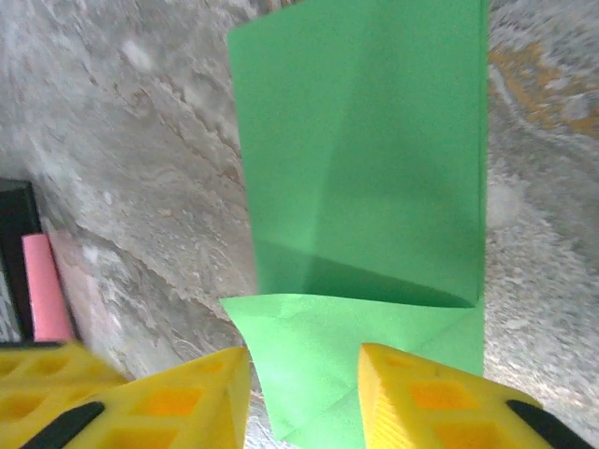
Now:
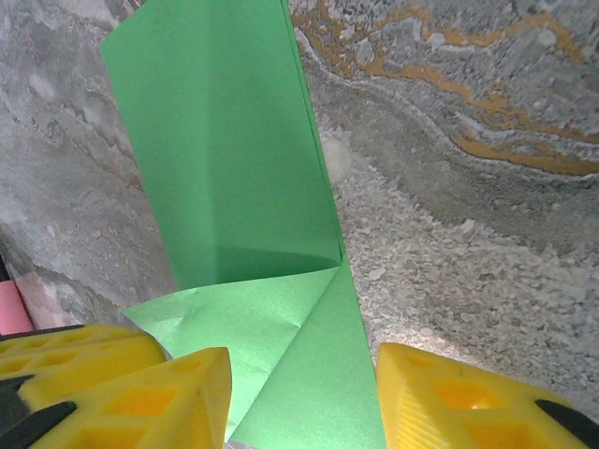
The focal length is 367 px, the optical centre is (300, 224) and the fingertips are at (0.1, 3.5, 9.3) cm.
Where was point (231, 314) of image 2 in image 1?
[332, 326]
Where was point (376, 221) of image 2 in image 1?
[533, 274]
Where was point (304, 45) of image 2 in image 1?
[496, 85]
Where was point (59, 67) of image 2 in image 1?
[165, 41]
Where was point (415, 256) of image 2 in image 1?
[572, 318]
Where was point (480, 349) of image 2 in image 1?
out of view
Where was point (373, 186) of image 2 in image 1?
[541, 241]
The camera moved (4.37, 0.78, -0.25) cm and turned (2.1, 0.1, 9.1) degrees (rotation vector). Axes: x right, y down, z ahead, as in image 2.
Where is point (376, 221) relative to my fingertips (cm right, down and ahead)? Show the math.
In image 1: (533, 274)
Lens distortion: small
Without the rotation = (533, 274) rotated by (-2.1, -0.1, -9.1) degrees = (539, 250)
Parallax in x = 539 − 376 = 163 px
Pixels from centre = 539 − 300 = 239 px
Depth = (focal length × move right − pixels from centre × move ahead) ÷ parallax = (367 × 4.37 − 239 × (-0.25)) ÷ 163 = (1603.79 − (-59.75)) ÷ 163 = 1663.54 ÷ 163 = 10.2 cm
Right of the camera = (x − centre x) × depth ÷ focal length = (376 − 300) × 10.2 ÷ 367 = 2.1 cm
Down from the camera = (y − centre y) × depth ÷ focal length = (221 − 224) × 10.2 ÷ 367 = -0.1 cm
From the fingertips = (right, down, depth) − fingertips = (2.1, -0.1, 10.2) − (0.1, 3.5, 9.3) = (2.0, -3.6, 0.9) cm
If I closed now, would that point be between the fingertips? no
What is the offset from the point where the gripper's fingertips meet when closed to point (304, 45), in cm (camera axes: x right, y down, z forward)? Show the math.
In image 1: (496, 85)
Lens distortion: small
Without the rotation = (496, 85) rotated by (-2.1, -0.1, -9.1) degrees = (469, 72)
Parallax in x = 469 − 304 = 165 px
Pixels from centre = 469 − 300 = 169 px
Depth = (focal length × move right − pixels from centre × move ahead) ÷ parallax = (367 × 4.37 − 169 × (-0.25)) ÷ 165 = (1603.79 − (-42.25)) ÷ 165 = 1646.04 ÷ 165 = 10.0 cm
Right of the camera = (x − centre x) × depth ÷ focal length = (304 − 300) × 10.0 ÷ 367 = 0.1 cm
Down from the camera = (y − centre y) × depth ÷ focal length = (45 − 224) × 10.0 ÷ 367 = -4.9 cm
From the fingertips = (right, down, depth) − fingertips = (0.1, -4.9, 10.0) − (0.1, 3.5, 9.3) = (0.0, -8.4, 0.7) cm
If I closed now, would that point be between the fingertips? no
